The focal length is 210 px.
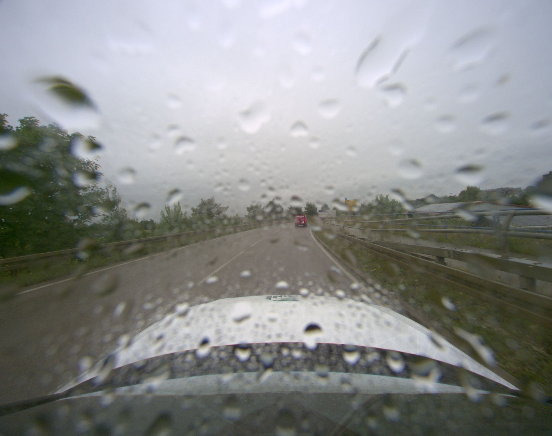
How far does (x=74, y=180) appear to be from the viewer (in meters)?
8.17

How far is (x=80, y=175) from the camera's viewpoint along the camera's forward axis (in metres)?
9.79

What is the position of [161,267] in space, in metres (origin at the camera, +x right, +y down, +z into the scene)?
(-3.77, 1.59, 6.55)

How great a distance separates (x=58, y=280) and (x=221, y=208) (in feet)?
74.5

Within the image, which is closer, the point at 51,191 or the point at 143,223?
the point at 51,191

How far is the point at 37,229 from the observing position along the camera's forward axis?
7539 mm

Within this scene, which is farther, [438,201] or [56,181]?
[438,201]

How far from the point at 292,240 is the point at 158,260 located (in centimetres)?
806

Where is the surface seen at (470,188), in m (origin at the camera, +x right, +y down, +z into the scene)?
(62.04, -9.18, 67.18)

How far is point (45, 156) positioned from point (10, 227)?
259cm

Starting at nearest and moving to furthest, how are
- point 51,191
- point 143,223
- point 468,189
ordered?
1. point 51,191
2. point 143,223
3. point 468,189

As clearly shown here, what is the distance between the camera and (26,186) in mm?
7592

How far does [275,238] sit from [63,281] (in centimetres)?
1127

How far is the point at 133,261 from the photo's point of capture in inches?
301

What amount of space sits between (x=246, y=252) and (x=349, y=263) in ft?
15.4

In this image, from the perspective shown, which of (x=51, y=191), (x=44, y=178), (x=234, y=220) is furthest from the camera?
(x=234, y=220)

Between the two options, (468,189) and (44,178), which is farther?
(468,189)

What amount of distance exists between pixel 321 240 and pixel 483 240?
23.6 feet

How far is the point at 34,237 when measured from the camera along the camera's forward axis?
7.97 metres

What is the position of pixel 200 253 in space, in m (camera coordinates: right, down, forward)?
(-3.47, 1.60, 9.08)

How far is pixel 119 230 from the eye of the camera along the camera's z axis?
573 inches

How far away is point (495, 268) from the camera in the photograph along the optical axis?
8.88 ft

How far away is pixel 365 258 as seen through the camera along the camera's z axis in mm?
6180
